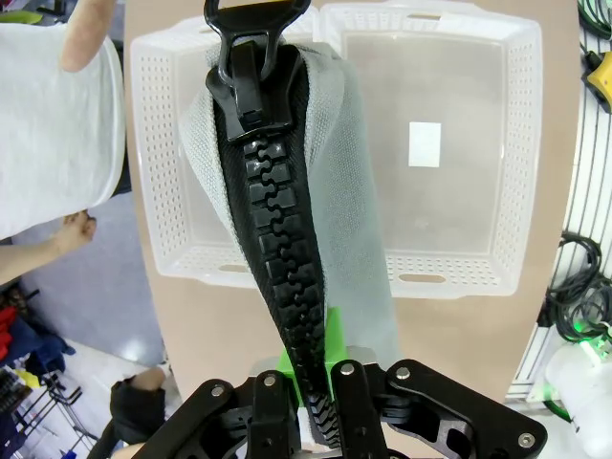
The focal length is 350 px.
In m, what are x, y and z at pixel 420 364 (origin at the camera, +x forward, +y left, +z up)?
(0.106, -0.037, -0.043)

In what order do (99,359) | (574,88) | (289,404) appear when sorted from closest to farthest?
(289,404), (574,88), (99,359)

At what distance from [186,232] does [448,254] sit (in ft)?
1.123

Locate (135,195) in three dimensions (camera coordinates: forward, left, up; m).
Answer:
(0.462, 0.251, 0.058)

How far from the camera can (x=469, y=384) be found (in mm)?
475

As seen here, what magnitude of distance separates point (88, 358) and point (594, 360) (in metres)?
2.815

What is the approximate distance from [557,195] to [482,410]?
0.384 m

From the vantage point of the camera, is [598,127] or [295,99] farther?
[598,127]

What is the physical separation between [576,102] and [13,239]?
2900mm

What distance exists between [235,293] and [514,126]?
16.51 inches

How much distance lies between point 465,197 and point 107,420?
3.309 meters

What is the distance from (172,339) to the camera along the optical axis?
0.551m

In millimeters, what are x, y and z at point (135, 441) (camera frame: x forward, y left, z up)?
(1388, 873, -1042)

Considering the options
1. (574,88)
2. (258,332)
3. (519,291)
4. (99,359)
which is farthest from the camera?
(99,359)

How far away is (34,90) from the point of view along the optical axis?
366 mm

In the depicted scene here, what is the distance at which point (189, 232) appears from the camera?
0.461 meters

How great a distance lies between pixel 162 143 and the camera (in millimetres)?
388

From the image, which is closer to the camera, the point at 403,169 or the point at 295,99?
the point at 295,99

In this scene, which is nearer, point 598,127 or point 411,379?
point 411,379

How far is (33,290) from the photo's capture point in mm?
2000

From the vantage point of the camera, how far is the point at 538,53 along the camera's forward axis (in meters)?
0.242

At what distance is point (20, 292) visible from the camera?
2.015 metres

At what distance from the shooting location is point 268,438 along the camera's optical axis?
0.081 m
